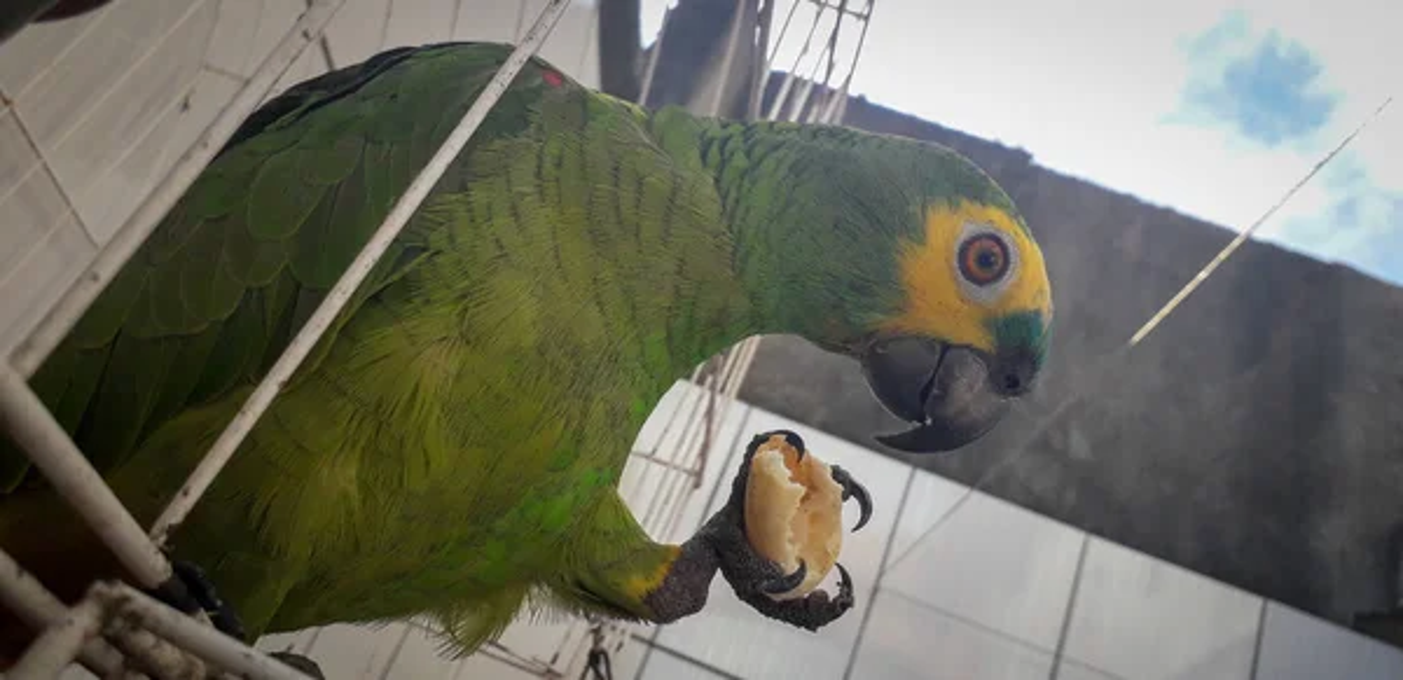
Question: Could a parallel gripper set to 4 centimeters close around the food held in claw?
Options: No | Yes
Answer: Yes

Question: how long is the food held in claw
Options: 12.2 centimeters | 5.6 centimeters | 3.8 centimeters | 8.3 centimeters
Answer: 3.8 centimeters

